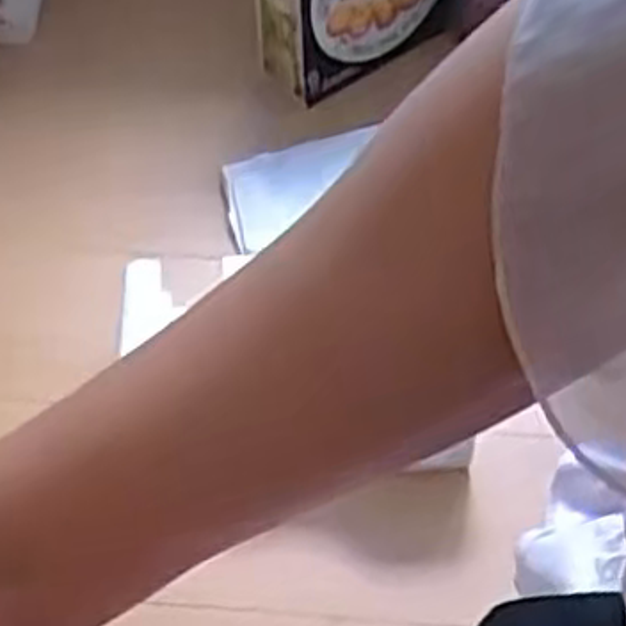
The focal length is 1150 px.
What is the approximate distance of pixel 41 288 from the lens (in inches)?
49.25

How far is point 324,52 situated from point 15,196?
38.9cm

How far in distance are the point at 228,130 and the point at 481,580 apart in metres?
0.66

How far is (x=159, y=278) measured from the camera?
1078 mm

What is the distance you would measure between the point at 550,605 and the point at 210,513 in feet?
0.84

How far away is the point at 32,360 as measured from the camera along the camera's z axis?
1236mm

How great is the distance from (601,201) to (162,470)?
15.1cm

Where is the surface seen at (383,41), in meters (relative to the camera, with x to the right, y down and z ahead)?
(0.083, -0.321, 1.375)

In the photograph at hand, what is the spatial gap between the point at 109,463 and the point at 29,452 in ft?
0.10

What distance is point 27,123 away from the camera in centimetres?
135.7

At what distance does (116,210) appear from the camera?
1.32 meters

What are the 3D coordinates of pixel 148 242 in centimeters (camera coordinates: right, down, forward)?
(-19.3, -8.2, 134.5)

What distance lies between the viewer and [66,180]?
51.69 inches

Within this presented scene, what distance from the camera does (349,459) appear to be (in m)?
0.33

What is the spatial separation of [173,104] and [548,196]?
1.21m

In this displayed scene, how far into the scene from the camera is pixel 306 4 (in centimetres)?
126.6

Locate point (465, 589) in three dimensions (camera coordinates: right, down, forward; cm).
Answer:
(12.3, 22.4, 92.8)

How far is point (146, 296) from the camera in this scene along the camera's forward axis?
1075 millimetres
